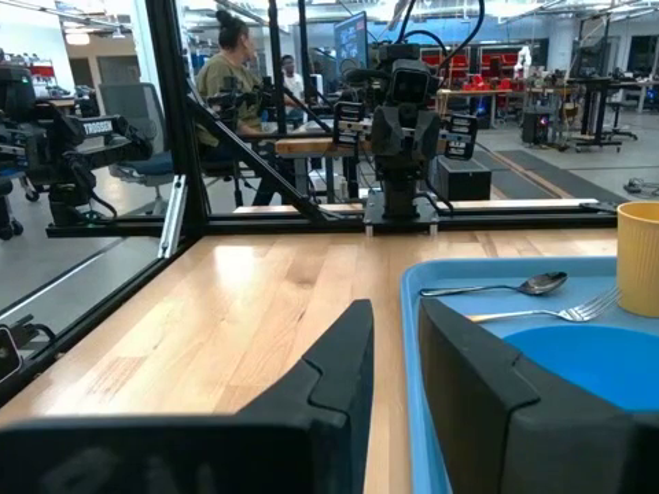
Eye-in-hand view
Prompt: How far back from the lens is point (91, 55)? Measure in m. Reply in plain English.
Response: Its depth is about 4.521 metres.

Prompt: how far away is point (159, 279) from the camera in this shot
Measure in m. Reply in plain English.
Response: 0.625 metres, roughly.

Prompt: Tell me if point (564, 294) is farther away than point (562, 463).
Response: yes

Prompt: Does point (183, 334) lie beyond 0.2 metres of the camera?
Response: yes

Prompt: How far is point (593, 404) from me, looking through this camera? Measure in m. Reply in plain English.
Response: Around 0.058 metres.

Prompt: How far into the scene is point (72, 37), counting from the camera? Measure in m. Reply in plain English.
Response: Close to 4.462 metres.

